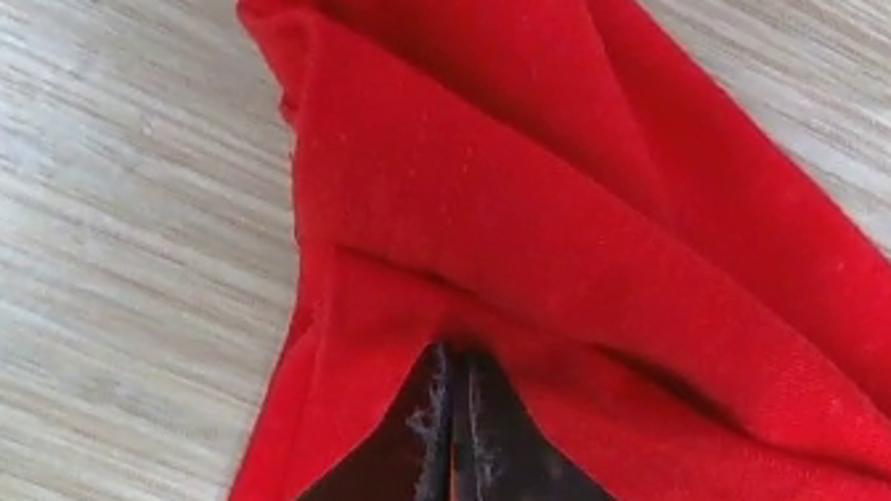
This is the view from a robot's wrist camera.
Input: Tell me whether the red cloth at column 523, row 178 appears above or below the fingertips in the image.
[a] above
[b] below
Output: a
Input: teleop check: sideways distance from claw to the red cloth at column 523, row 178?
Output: Right 0.9 centimeters.
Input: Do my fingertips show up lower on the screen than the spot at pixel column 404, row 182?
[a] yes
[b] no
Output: a
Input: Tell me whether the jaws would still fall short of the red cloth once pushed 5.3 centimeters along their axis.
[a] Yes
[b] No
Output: b
